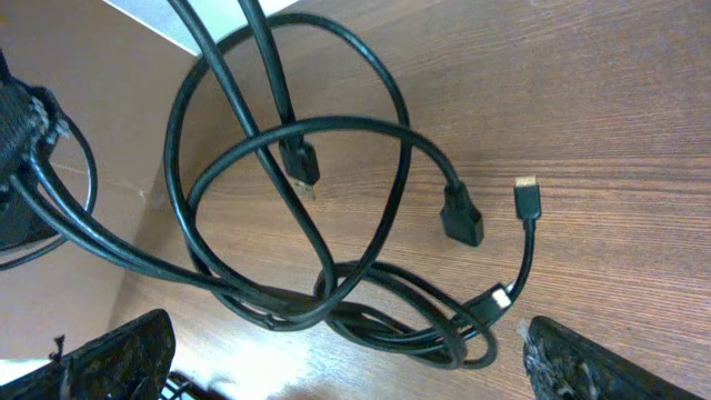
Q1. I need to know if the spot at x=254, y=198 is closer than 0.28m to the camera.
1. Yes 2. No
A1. 2.

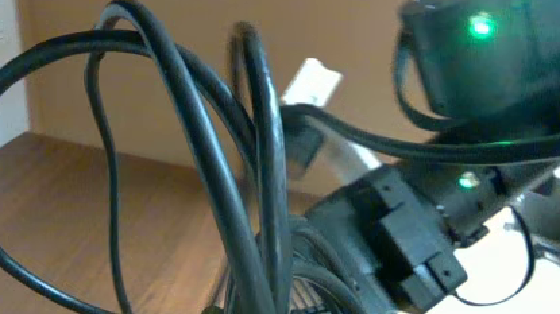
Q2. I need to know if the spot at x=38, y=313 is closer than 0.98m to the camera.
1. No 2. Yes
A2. 2.

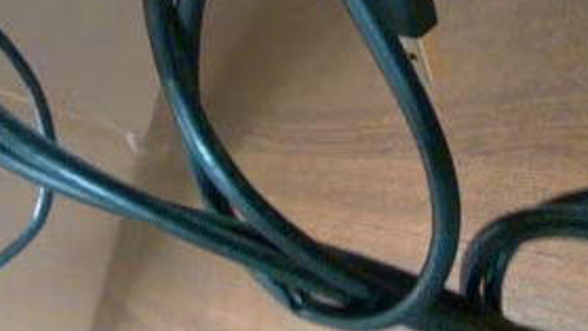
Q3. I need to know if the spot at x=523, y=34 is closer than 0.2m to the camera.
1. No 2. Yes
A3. 1.

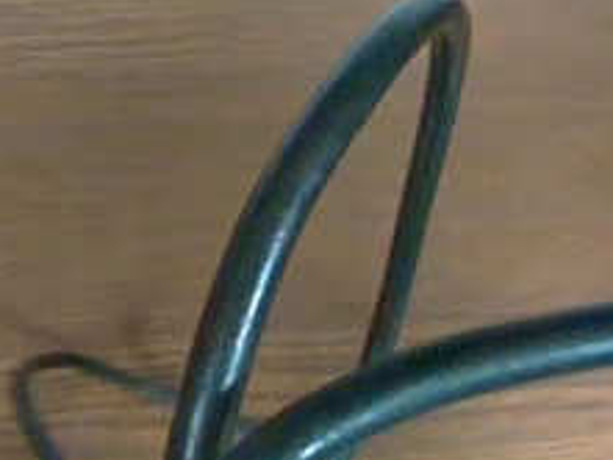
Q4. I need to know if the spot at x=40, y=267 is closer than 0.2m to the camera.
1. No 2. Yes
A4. 1.

